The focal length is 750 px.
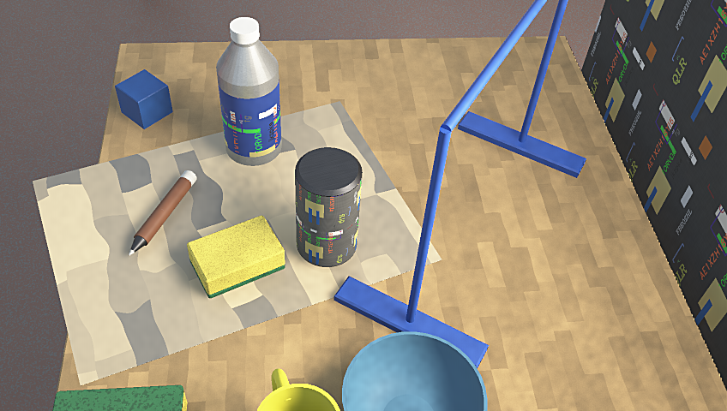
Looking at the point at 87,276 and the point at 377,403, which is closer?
the point at 377,403

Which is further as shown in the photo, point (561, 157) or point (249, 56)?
point (561, 157)

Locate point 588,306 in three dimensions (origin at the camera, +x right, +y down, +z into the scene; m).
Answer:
(0.237, 0.107, 0.784)

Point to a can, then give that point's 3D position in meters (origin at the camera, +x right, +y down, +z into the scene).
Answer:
(327, 205), at (-0.034, 0.000, 0.718)

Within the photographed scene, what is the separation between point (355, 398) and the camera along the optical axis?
0.675m

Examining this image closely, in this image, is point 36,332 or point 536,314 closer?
point 536,314

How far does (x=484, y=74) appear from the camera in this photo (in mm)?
590

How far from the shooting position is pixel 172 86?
0.978 meters

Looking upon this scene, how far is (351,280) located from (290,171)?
7.09 inches

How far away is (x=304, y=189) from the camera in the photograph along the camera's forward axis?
2.341ft

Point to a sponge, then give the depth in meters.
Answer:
[236,256], 0.762 meters

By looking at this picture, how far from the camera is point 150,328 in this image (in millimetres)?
738

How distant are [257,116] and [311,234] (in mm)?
164

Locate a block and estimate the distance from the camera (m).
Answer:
(144, 98), 0.893 m

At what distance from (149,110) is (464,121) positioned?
39.1 cm

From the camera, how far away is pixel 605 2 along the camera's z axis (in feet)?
3.517

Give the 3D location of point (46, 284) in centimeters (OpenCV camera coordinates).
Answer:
(-73.0, 18.3, 171.7)

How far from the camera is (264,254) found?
0.766 m

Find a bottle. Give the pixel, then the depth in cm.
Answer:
(249,96), 80.9 cm

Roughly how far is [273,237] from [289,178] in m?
0.119

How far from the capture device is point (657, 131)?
0.941m
